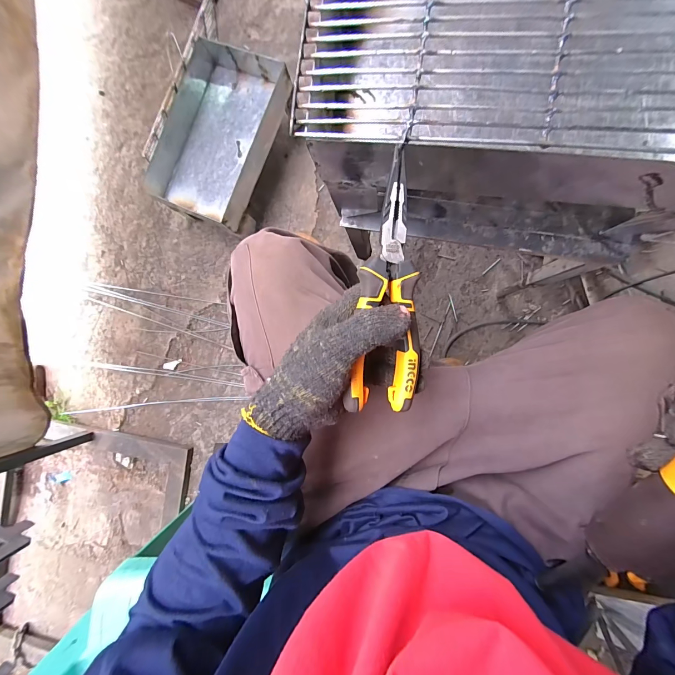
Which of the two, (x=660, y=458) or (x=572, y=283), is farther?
(x=572, y=283)

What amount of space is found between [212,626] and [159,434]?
790 millimetres

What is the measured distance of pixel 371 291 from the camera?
0.24m

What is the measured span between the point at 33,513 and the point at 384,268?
1335 mm

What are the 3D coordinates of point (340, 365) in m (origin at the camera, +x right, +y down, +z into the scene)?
(0.002, 0.020, 0.218)

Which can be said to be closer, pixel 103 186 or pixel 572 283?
pixel 572 283

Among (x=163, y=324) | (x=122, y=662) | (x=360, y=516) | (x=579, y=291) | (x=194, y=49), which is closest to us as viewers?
(x=122, y=662)

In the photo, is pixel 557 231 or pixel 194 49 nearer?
pixel 557 231

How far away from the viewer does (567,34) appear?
221 millimetres

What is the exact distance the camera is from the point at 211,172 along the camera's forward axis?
77.2 cm

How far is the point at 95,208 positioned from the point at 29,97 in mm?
264

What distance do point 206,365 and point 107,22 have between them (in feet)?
3.50

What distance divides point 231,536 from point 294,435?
9.1 centimetres

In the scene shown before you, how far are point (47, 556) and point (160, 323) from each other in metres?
0.79

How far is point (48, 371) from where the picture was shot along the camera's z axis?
931 mm

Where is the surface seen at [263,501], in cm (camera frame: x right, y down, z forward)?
(-5.7, 12.6, 24.0)

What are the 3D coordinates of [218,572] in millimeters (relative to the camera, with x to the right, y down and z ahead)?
(-91, 180, 240)

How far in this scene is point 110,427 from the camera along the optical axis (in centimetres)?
90.6

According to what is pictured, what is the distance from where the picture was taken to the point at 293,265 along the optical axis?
1.075 ft

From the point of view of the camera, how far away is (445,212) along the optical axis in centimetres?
40.1

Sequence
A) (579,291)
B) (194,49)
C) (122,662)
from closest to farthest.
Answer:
(122,662)
(579,291)
(194,49)

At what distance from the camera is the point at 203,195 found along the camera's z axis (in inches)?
30.40

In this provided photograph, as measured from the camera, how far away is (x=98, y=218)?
932 mm
